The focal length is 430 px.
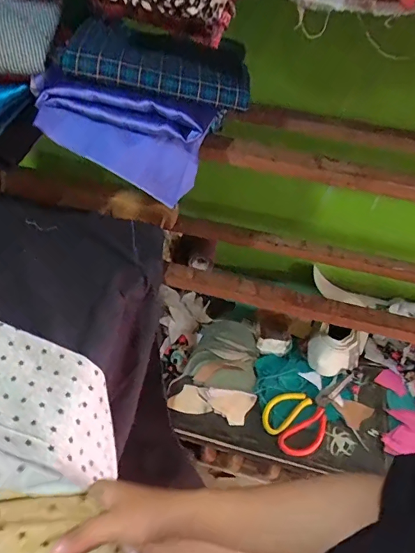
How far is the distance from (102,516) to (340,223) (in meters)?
0.78

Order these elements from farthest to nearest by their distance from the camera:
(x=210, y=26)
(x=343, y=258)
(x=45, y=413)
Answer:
(x=343, y=258) > (x=45, y=413) > (x=210, y=26)

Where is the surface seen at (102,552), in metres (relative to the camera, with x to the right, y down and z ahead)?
(-0.092, 0.240, 0.377)

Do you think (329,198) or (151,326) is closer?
(151,326)

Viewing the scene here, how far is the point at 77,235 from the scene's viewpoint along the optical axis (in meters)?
0.74

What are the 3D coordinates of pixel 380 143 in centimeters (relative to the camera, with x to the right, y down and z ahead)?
(26.2, -20.1, 65.3)

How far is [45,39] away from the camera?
525 millimetres

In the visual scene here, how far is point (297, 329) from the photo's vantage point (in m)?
0.94

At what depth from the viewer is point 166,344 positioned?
89.0cm

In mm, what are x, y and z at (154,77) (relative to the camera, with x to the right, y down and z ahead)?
(-59, -223, 485)

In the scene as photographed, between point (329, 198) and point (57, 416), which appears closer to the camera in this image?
point (57, 416)

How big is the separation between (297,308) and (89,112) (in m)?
0.41

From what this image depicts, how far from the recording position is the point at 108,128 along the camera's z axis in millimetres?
496

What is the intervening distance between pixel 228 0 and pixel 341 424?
0.70 metres

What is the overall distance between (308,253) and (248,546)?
0.53m

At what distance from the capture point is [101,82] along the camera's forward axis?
48.2 cm

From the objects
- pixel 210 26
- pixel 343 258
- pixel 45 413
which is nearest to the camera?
pixel 210 26

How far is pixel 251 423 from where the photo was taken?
78.9cm

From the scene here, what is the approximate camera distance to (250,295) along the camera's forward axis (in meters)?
0.68

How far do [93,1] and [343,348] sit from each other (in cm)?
68.7

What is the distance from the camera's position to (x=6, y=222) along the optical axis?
73.4 centimetres

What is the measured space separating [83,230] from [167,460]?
48.8 cm

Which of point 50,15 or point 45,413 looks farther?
point 50,15
